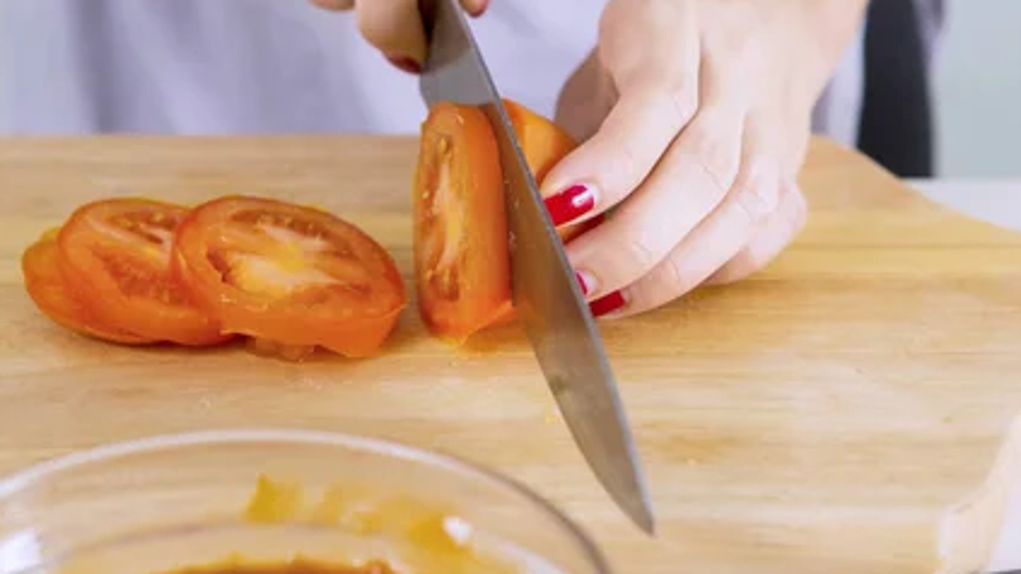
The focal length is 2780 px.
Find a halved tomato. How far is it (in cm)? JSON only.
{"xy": [474, 215], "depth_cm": 78.4}
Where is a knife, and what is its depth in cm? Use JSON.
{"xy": [537, 259], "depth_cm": 74.5}
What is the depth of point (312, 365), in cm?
78.0
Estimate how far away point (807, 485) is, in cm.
71.9
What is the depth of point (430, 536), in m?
0.599
